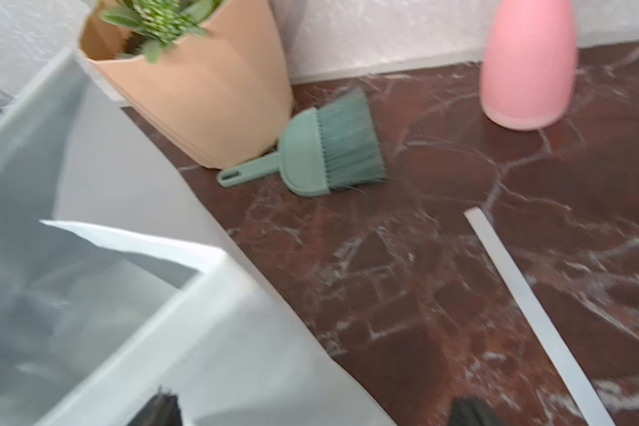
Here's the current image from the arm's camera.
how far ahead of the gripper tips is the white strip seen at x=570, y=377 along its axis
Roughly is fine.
6 in
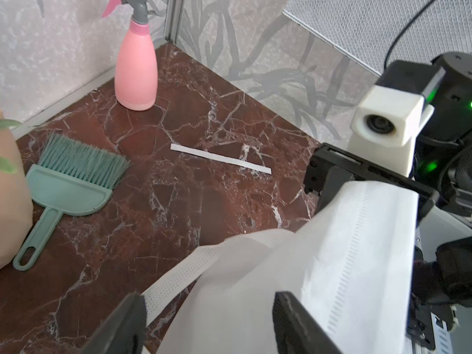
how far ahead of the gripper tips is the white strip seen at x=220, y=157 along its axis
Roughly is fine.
15 in
